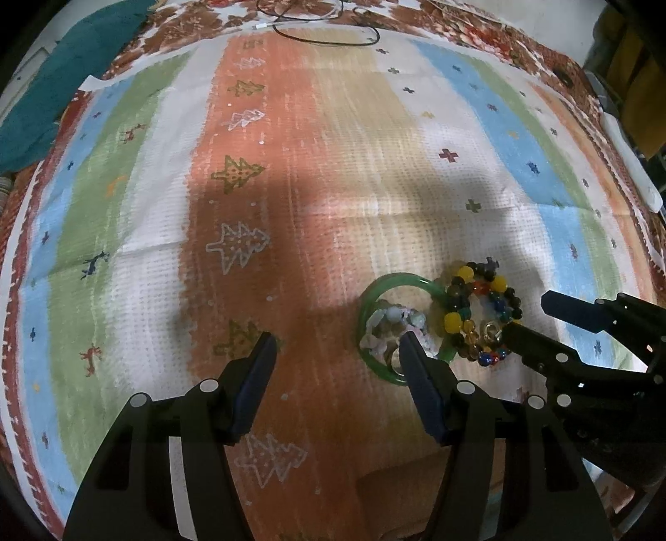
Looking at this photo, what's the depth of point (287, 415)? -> ~13.0 centimeters
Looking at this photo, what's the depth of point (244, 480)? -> ~10.9 centimeters
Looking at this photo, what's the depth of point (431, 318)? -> ~16.2 centimeters
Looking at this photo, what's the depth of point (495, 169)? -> ~21.4 centimeters
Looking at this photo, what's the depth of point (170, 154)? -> ~17.8 centimeters
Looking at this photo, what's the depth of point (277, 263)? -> ~16.0 centimeters
